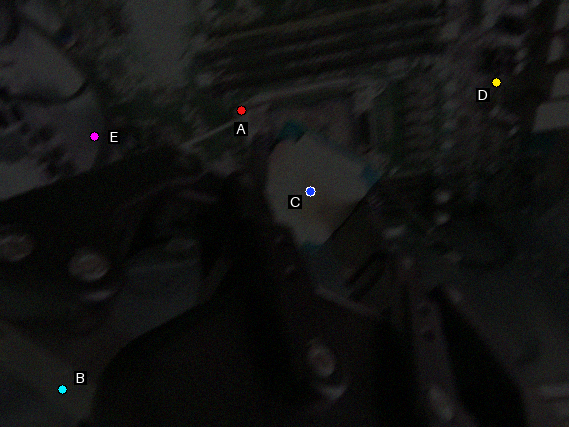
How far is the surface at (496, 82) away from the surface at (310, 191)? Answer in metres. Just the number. 0.173
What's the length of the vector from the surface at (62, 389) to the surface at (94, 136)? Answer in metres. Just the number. 0.257
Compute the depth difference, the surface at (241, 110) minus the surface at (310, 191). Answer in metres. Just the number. 0.099
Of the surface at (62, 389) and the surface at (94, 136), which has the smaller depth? surface at (62, 389)
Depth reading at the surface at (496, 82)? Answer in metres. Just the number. 0.231
